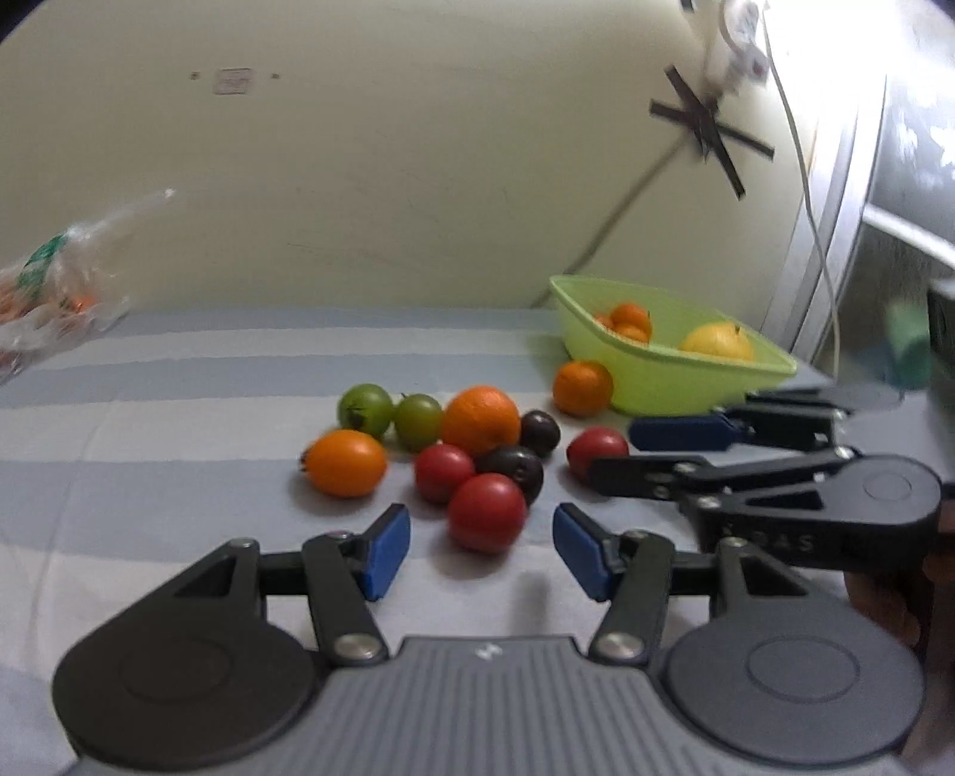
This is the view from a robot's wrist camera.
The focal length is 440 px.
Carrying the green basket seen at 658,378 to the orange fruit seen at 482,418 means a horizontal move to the left in the frame.
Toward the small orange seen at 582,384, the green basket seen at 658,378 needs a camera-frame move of 49 millimetres to the left, 4 millimetres down and 1 millimetre forward.
